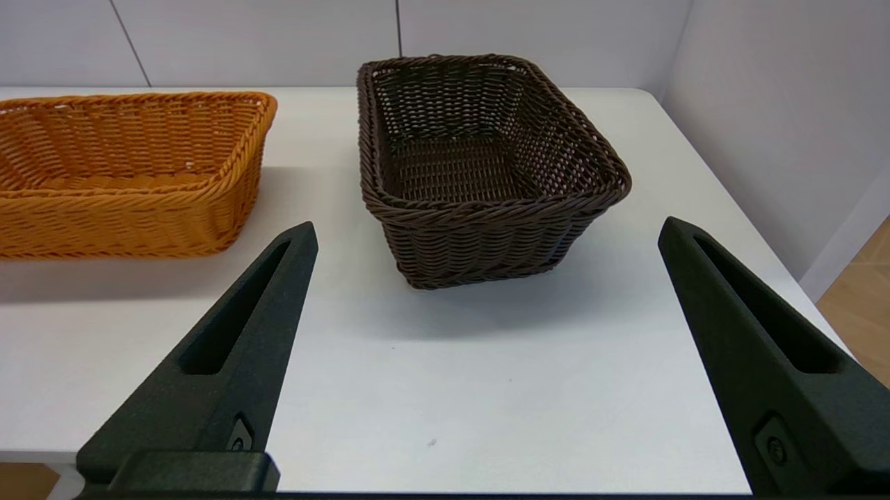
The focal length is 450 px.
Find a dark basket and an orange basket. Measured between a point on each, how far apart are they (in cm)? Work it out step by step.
Dark basket: pixel (496, 172), depth ~ 48.5 cm
Orange basket: pixel (131, 167), depth ~ 48.7 cm
Offset across the image ~ 39.8 cm
Depth offset = 48.7 - 48.5 = 0.2 cm
Distance = sqrt(offset across the image**2 + depth offset**2) = sqrt(39.8**2 + 0.2**2) = 39.8 cm
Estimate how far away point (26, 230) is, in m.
0.356
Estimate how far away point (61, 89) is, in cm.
70.6
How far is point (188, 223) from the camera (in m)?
0.358
